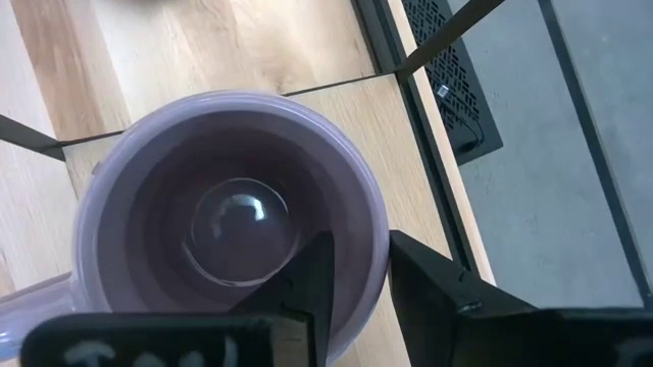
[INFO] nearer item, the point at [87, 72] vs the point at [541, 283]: point at [87, 72]
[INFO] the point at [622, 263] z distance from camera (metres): 1.44
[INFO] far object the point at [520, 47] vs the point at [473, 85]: point at [520, 47]
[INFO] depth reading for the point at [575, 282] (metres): 1.36
